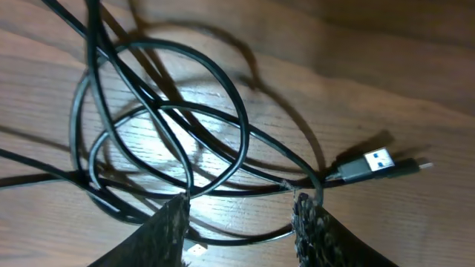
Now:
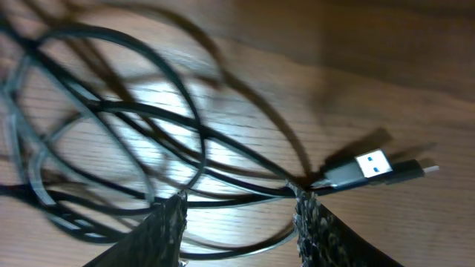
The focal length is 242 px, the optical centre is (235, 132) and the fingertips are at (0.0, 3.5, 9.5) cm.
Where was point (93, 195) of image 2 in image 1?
[135, 181]
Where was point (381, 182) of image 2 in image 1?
[383, 176]
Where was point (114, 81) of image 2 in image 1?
[166, 84]
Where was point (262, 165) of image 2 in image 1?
[284, 160]
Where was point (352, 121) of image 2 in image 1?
[361, 124]
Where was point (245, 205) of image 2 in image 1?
[264, 195]
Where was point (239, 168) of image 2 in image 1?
[264, 162]
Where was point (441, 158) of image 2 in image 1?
[434, 157]
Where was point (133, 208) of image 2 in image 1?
[171, 193]
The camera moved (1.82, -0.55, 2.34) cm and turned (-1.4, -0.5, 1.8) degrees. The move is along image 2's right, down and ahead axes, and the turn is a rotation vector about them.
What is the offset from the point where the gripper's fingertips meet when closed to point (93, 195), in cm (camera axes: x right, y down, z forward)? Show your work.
Match in image 1: (135, 181)
Lens distortion: small
Without the rotation = (135, 181) rotated by (1.4, 0.5, -1.8) degrees = (139, 178)
Disparity in x = 139 − 93 = 46 px
Pixels from centre = 139 − 235 = -96 px
Depth = (focal length × move right − pixels from centre × move ahead) / disparity = (242 × 1.82 − (-96) × 2.34) / 46 = (440.44 − (-224.64)) / 46 = 665.08 / 46 = 14.5 cm
Right of the camera = (x − centre x) × depth / focal length = (93 − 235) × 14.5 / 242 = -8.5 cm
Down from the camera = (y − centre y) × depth / focal length = (195 − 132) × 14.5 / 242 = 3.8 cm
Offset = (right, down, depth) − fingertips = (-8.5, 3.8, 14.5) − (0.0, 3.5, 9.5) = (-8.5, 0.3, 5.0) cm
Would closing now pinch that exact spot? no
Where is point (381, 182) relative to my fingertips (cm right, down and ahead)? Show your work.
Match in image 1: (383, 176)
Lens distortion: small
Without the rotation = (383, 176) rotated by (1.4, 0.5, -1.8) degrees = (387, 165)
Disparity in y = 165 − 182 = -17 px
Pixels from centre = 165 − 132 = 33 px
Depth = (focal length × move down − pixels from centre × move ahead) / disparity = (242 × (-0.55) − 33 × 2.34) / (-17) = (-133.1 − 77.22) / (-17) = -210.32 / (-17) = 12.4 cm
Right of the camera = (x − centre x) × depth / focal length = (381 − 235) × 12.4 / 242 = 7.5 cm
Down from the camera = (y − centre y) × depth / focal length = (182 − 132) × 12.4 / 242 = 2.6 cm
Offset = (right, down, depth) − fingertips = (7.5, 2.6, 12.4) − (0.0, 3.5, 9.5) = (7.5, -0.9, 2.9) cm
Would closing now pinch that exact spot? no
